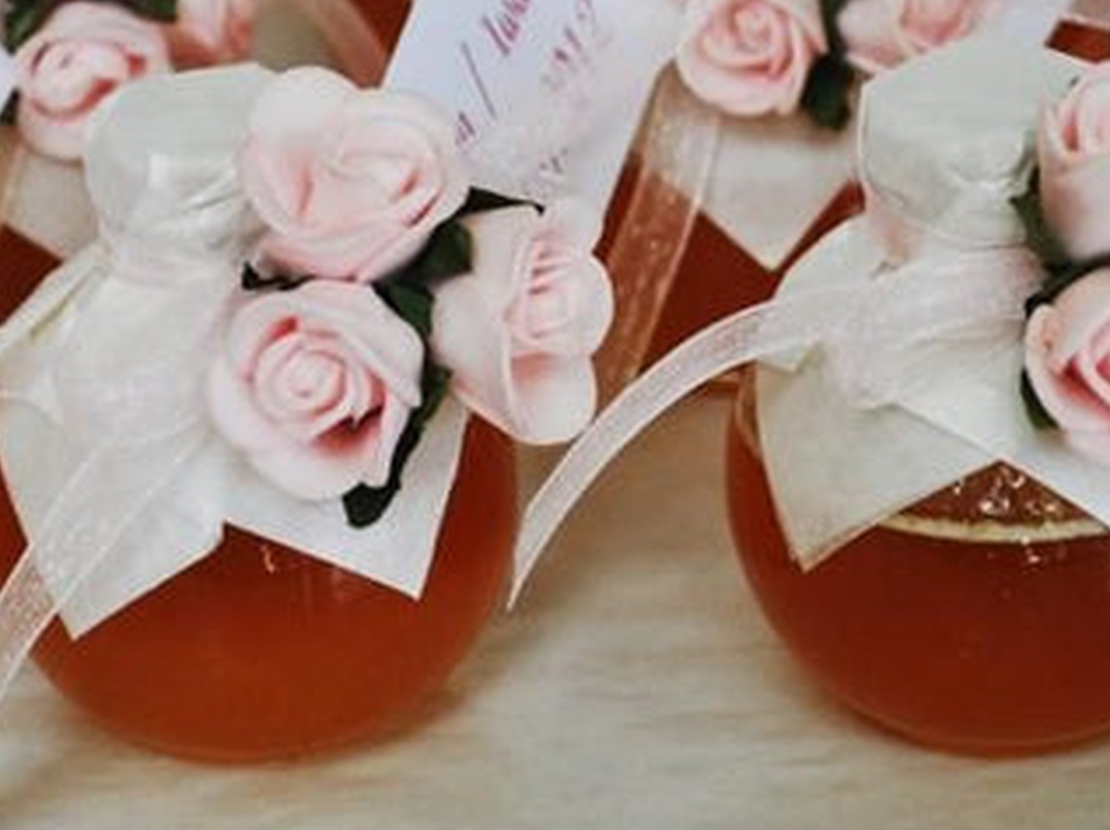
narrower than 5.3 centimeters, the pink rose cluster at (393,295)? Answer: Yep.
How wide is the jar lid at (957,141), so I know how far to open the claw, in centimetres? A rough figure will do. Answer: 2 centimeters.
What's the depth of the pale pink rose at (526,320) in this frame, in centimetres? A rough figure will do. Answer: 41 centimeters.
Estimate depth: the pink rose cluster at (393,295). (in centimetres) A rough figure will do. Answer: 41 centimeters.
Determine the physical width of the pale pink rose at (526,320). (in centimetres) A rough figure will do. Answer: 2 centimeters.
